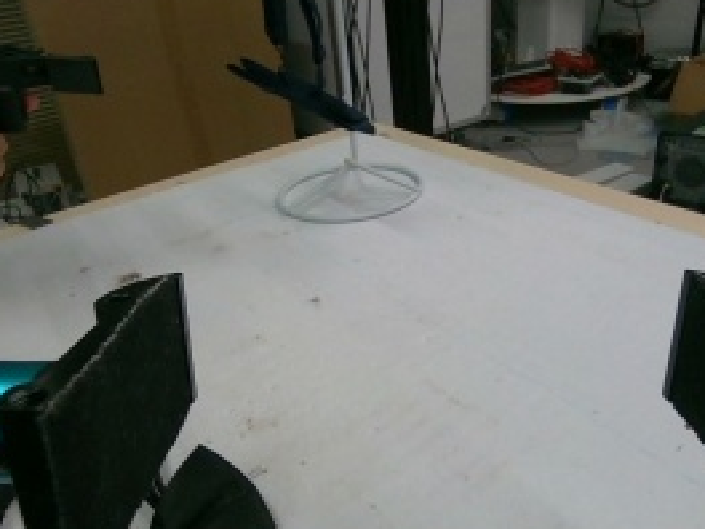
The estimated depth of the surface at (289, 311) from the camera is 0.38m.
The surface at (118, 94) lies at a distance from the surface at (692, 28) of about 2.83m.
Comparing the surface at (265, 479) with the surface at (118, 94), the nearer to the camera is the surface at (265, 479).
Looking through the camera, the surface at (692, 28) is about 2.97m away.
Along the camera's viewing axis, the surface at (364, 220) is 0.49m out.
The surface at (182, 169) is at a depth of 2.01m.
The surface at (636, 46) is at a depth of 3.01m.
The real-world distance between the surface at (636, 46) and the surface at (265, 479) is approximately 3.38m.
